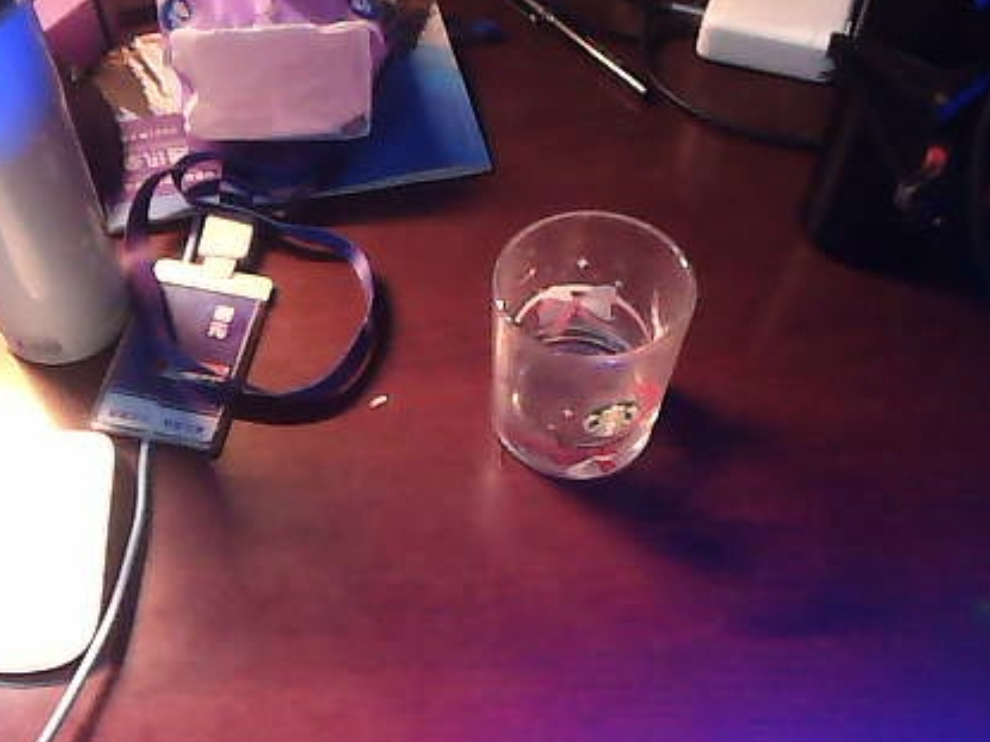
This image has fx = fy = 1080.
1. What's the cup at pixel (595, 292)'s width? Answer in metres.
0.071 metres
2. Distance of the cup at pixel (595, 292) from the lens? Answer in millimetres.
456 millimetres
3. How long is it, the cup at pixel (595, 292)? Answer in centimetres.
11.3 centimetres
